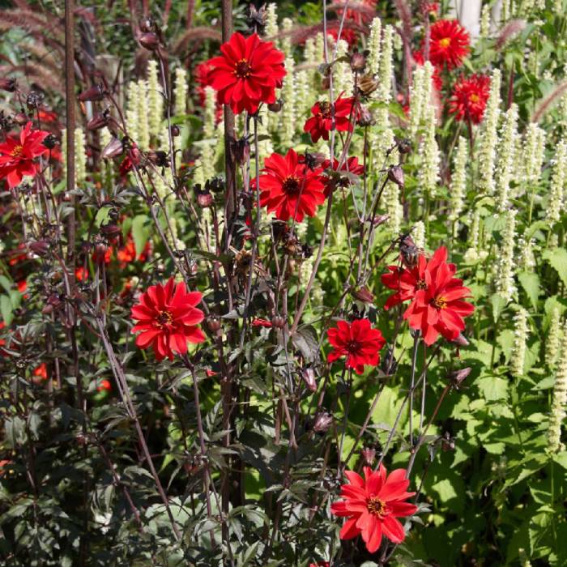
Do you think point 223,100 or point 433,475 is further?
point 433,475

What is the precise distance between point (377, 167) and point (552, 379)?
3.61 ft

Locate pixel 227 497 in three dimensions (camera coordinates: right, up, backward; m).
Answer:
(-0.15, -0.59, -2.28)

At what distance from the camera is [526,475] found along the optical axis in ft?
8.44

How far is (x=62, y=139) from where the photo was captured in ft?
12.3

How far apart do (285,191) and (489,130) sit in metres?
1.29

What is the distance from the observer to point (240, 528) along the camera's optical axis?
6.69ft

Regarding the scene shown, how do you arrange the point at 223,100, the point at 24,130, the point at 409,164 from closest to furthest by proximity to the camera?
1. the point at 223,100
2. the point at 24,130
3. the point at 409,164

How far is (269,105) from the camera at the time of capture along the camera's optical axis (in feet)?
6.72

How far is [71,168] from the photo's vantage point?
2.60m

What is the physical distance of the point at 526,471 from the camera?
8.25 ft

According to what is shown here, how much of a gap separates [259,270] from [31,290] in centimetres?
97

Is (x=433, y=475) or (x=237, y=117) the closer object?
(x=433, y=475)

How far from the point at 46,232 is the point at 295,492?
1.29m

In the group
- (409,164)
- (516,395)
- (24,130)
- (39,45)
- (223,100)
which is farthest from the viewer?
(39,45)

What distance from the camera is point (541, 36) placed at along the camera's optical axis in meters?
4.96

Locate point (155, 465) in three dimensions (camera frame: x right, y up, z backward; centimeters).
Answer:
(-52, -75, -340)

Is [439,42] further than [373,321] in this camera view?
Yes

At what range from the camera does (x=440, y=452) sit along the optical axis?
2.88 m

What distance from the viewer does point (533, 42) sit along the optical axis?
4500mm

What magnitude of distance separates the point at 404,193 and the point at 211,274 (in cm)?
129

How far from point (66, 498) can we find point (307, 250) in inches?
54.5

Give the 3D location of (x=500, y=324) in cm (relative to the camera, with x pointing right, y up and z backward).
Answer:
(79, -15, -304)
